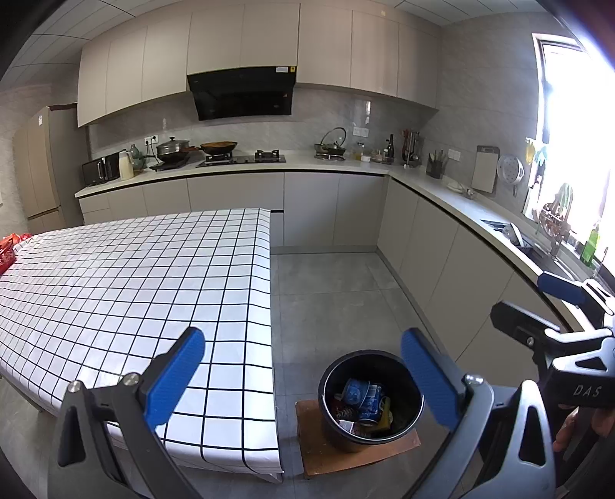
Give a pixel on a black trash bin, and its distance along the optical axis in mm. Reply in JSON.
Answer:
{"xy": [338, 429], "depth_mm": 357}

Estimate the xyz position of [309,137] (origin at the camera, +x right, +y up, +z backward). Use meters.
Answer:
(0.094, 1.182, -2.013)

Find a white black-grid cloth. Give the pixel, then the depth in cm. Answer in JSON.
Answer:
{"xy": [134, 276], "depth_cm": 40.9}

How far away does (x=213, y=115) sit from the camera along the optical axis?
1.724 metres

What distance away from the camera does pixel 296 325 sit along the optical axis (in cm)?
142.2

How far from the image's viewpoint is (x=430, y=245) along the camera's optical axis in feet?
4.298

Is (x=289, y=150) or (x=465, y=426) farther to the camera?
(x=289, y=150)

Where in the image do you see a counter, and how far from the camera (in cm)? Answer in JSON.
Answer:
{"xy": [441, 191], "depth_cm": 131.4}

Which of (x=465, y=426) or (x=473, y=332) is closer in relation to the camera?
(x=465, y=426)

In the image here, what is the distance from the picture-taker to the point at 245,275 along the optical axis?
434mm

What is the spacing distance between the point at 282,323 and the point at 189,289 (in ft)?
3.590

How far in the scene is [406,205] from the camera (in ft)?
5.069

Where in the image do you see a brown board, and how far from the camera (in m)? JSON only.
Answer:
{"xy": [318, 456], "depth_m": 0.471}

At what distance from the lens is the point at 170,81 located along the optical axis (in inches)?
49.43

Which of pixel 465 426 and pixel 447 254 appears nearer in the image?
pixel 465 426

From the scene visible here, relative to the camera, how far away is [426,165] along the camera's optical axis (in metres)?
1.946

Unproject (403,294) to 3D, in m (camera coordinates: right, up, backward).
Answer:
(0.800, -0.258, -1.684)

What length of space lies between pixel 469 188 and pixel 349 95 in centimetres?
136.4

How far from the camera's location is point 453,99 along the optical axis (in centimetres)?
132.5

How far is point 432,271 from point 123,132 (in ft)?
9.958

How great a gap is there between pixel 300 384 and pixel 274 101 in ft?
6.948
